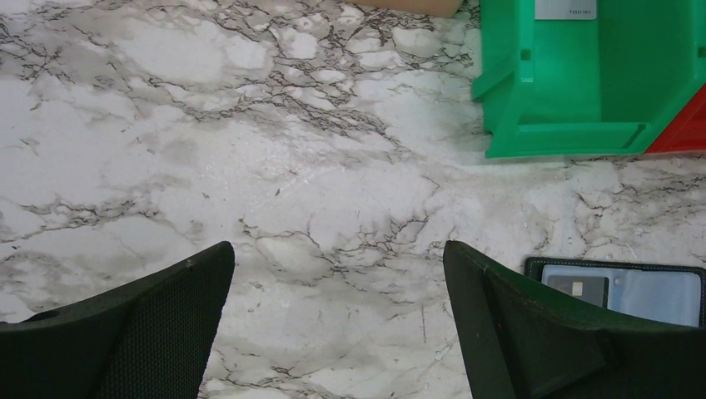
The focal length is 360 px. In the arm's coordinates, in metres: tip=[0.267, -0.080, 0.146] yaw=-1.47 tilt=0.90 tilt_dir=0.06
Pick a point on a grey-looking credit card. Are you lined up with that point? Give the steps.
Grey-looking credit card: at (587, 288)
Where the gripper would land if it went straight down: (336, 230)
Error right in the picture: about 0.202 m
Error up in the picture: about -0.047 m
Picture right, in the arm's axes = (cos(yaw), sin(yaw)) = (cos(-1.47), sin(-1.47)) = (0.101, -0.995)
Picture up, in the arm's axes = (-sin(yaw), cos(yaw)) = (0.995, 0.101)
Move = error right * picture right + error up * picture up = 0.202 * (0.101, -0.995) + (-0.047) * (0.995, 0.101) = (-0.026, -0.206) m
Goal = tip + move = (0.267, -0.080) + (-0.026, -0.206) = (0.241, -0.286) m
Distance to move = sqrt((-0.026)^2 + (-0.206)^2) = 0.208 m
Lined up (within 0.02 m)? 0.208 >= 0.02, so no
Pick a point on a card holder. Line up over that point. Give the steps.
Card holder: at (648, 291)
Where the gripper would land if it went straight down: (336, 230)
Error right in the picture: about 0.254 m
Error up in the picture: about -0.050 m
Picture right, in the arm's axes = (cos(yaw), sin(yaw)) = (cos(-1.47), sin(-1.47)) = (0.101, -0.995)
Picture up, in the arm's axes = (-sin(yaw), cos(yaw)) = (0.995, 0.101)
Move = error right * picture right + error up * picture up = 0.254 * (0.101, -0.995) + (-0.050) * (0.995, 0.101) = (-0.024, -0.258) m
Goal = tip + move = (0.267, -0.080) + (-0.024, -0.258) = (0.243, -0.338) m
Distance to move = sqrt((-0.024)^2 + (-0.258)^2) = 0.259 m
Lined up to begin with (within 0.02 m)? 0.259 >= 0.02, so no
